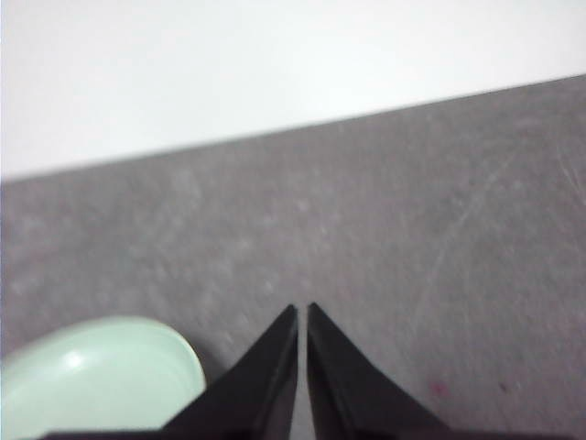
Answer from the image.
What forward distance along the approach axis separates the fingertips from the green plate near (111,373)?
148 millimeters

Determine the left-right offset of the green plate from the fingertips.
left 144 millimeters

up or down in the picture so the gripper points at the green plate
down

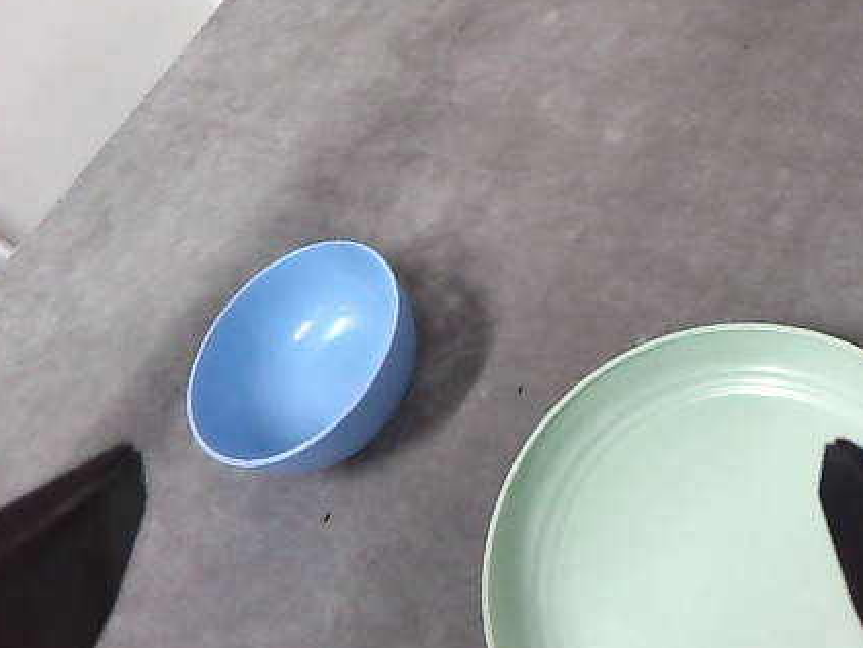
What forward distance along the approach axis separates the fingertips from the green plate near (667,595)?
193 millimeters

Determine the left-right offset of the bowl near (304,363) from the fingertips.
left 104 millimeters

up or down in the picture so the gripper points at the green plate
down

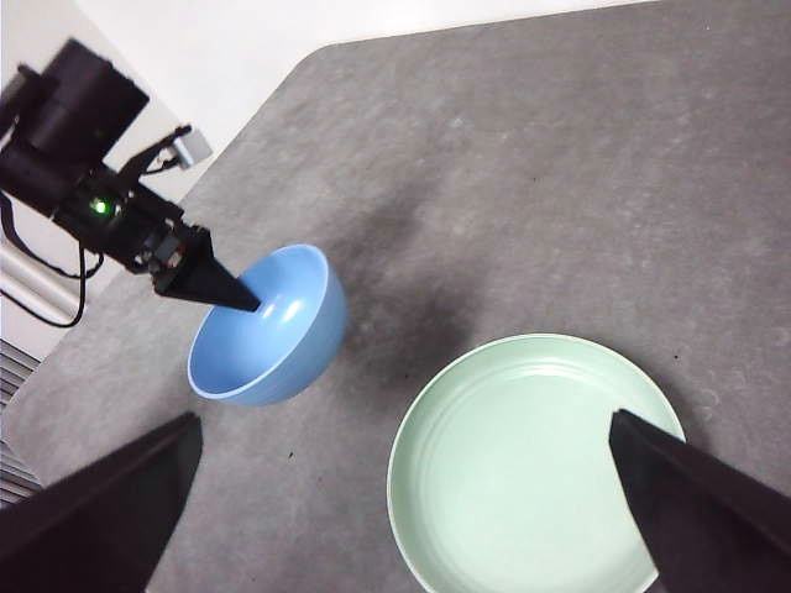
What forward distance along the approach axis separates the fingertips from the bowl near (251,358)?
307 millimeters

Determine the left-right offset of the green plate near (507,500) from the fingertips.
right 68 millimeters

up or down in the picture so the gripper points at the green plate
down

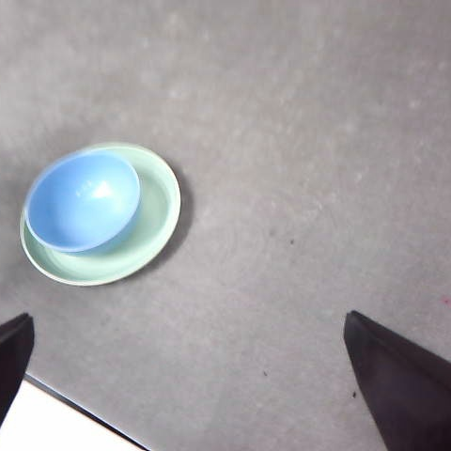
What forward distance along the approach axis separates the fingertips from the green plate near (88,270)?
343 millimeters

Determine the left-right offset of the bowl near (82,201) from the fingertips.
left 135 millimeters

